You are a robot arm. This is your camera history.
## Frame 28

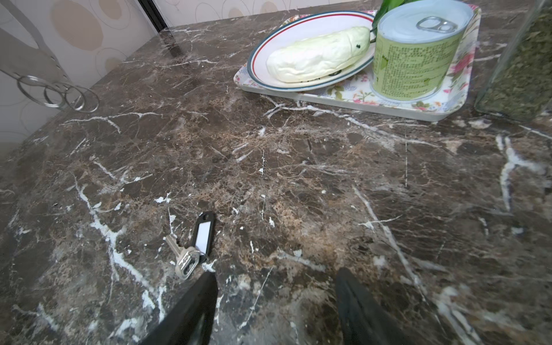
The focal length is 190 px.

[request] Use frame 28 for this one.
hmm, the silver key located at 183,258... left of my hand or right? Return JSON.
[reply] {"answer": "left"}
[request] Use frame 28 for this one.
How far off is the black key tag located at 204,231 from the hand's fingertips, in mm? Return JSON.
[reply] {"answer_mm": 120}
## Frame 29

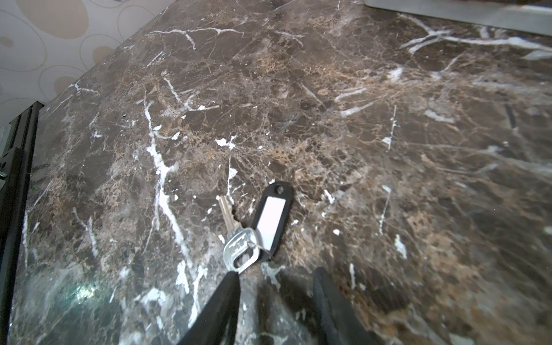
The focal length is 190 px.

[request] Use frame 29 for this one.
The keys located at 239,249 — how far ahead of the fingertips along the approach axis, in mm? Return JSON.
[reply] {"answer_mm": 23}
